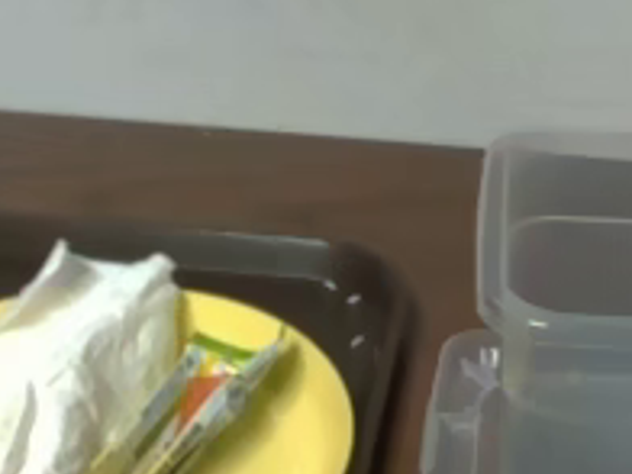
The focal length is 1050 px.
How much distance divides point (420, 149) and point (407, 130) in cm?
1.4

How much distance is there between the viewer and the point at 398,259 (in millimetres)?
493

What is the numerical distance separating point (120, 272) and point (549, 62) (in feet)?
0.910

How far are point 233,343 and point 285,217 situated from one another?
0.429 ft

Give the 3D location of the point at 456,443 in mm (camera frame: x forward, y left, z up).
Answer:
(369, -51, -74)

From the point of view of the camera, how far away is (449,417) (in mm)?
382

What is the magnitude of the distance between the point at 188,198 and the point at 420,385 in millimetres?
195

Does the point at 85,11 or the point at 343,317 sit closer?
the point at 343,317

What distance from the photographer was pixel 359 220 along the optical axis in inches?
20.78

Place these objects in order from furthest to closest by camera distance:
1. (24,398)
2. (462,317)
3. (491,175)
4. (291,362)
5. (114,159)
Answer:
(114,159), (462,317), (291,362), (24,398), (491,175)

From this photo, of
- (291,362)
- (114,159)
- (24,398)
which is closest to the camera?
(24,398)

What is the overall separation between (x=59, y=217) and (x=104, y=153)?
104 mm

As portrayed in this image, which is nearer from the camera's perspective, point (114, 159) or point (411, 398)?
point (411, 398)

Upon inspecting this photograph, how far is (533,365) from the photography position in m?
0.271

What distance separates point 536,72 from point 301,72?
0.133 meters

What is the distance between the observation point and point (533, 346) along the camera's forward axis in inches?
10.46

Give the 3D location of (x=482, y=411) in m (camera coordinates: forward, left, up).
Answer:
(0.384, -0.063, -0.065)

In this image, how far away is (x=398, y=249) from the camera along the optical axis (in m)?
0.503

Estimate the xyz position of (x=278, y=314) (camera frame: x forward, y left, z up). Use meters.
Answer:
(0.452, 0.014, -0.033)

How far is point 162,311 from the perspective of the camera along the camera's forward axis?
402mm

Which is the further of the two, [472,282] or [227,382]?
[472,282]

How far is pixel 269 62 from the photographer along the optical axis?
610 mm

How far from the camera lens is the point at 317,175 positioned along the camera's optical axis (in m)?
0.575
